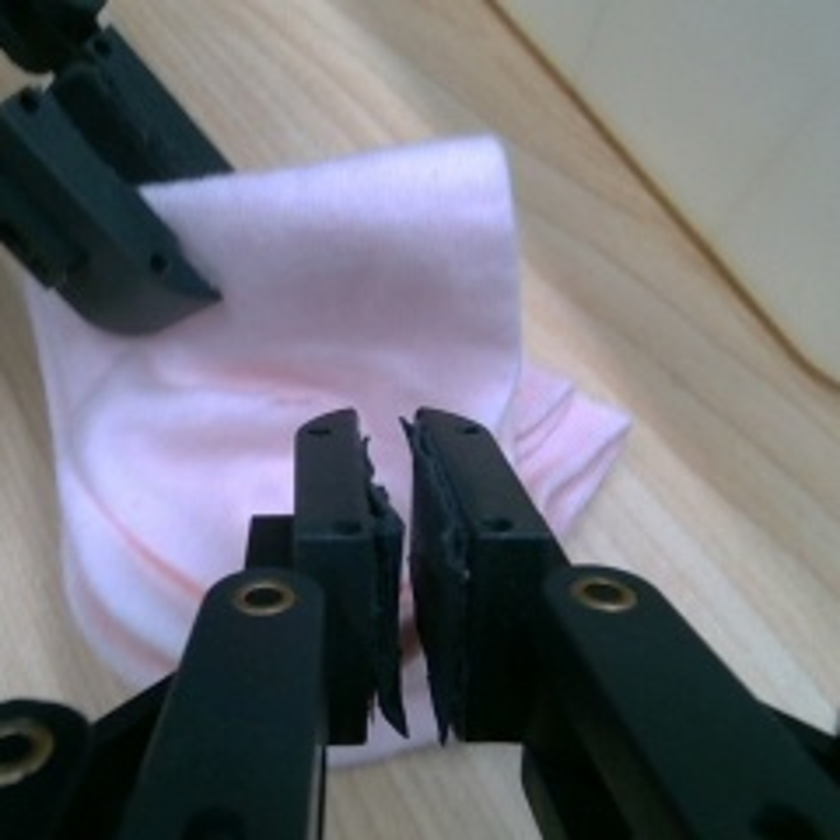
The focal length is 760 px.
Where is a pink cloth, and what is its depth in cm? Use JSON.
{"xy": [355, 253], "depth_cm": 10.3}
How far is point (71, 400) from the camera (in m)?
0.133
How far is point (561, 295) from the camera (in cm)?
17.3
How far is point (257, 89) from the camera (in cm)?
19.5
